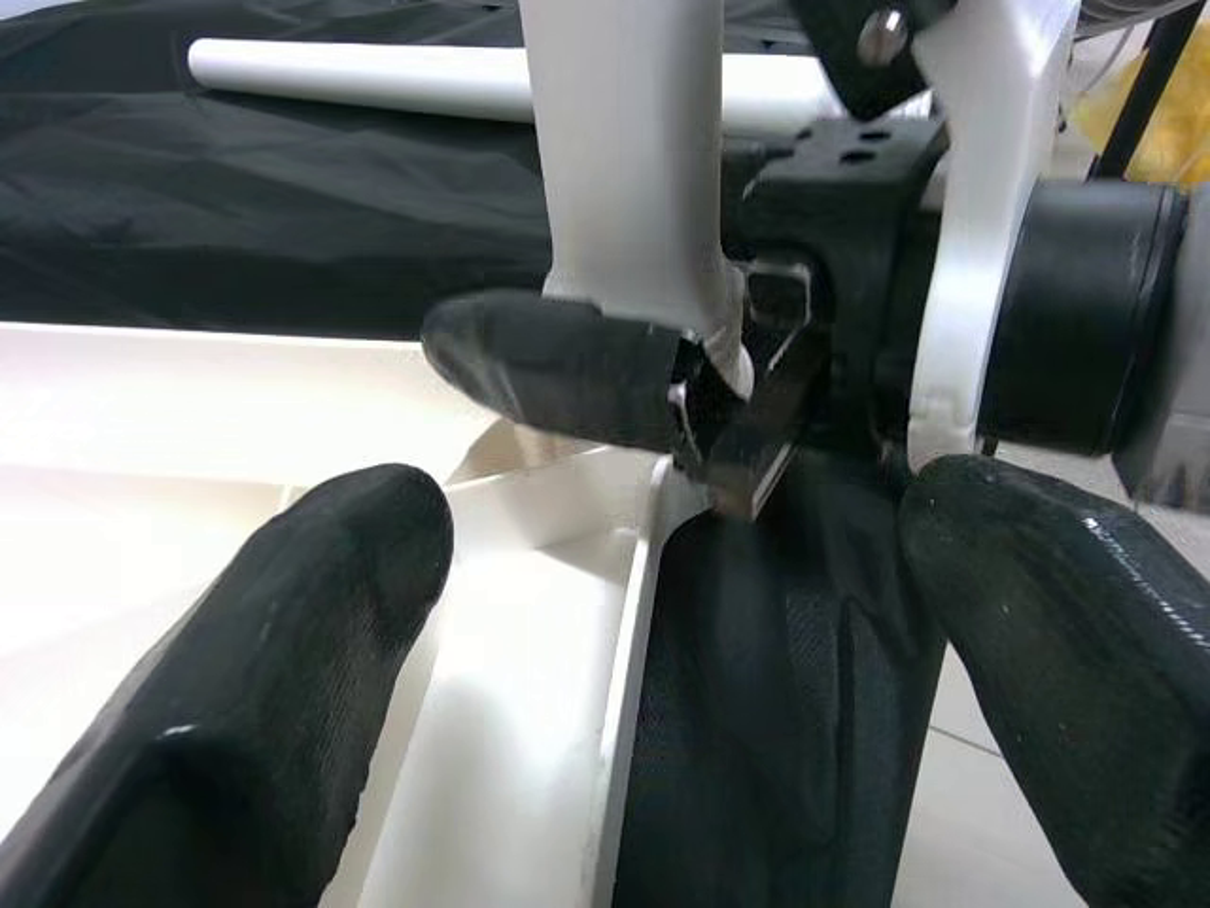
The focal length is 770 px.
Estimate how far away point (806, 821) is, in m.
0.157
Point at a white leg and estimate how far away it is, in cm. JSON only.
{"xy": [624, 70], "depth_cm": 14.4}
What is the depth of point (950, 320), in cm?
11.1
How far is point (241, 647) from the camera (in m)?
0.060
